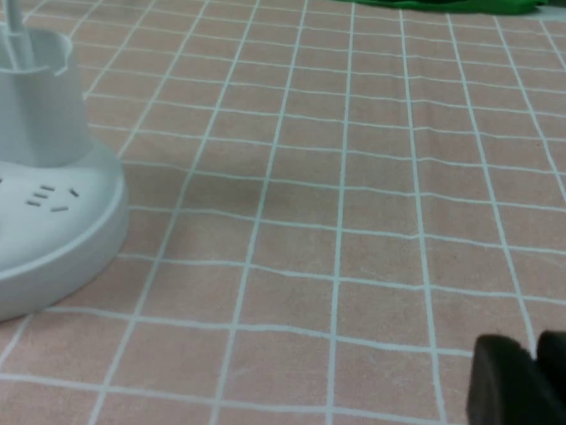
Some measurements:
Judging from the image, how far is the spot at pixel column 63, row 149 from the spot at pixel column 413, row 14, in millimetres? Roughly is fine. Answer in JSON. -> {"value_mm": 391}
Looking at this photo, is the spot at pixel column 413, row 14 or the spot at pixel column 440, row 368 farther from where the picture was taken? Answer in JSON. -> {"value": "spot at pixel column 413, row 14"}
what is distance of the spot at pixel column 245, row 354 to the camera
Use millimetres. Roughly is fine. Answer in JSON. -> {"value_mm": 255}
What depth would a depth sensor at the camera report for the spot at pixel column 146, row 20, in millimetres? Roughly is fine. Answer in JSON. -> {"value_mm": 519}
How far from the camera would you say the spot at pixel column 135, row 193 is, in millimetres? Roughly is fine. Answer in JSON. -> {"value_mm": 337}
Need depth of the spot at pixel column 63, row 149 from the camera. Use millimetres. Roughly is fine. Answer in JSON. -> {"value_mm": 301}
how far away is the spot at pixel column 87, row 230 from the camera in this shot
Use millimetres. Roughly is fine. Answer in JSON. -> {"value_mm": 274}
